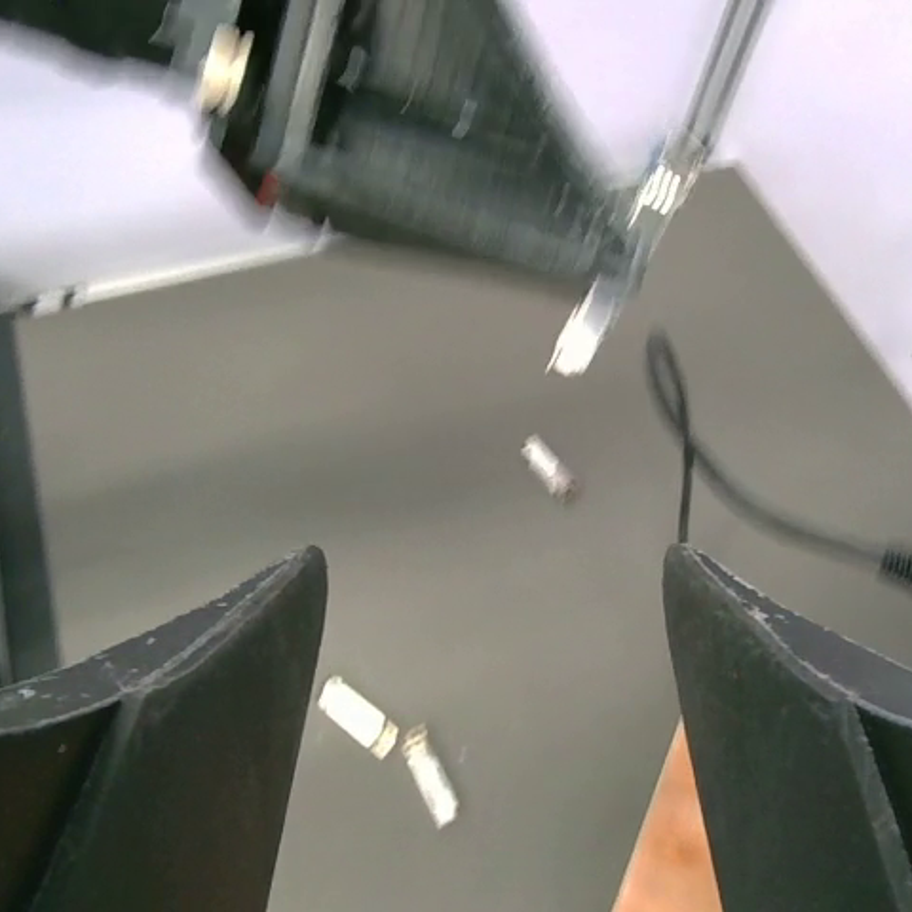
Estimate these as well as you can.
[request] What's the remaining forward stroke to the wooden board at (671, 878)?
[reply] approx. 1.5 cm
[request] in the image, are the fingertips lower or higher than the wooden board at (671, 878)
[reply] higher
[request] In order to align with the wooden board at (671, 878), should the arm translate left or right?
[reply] right
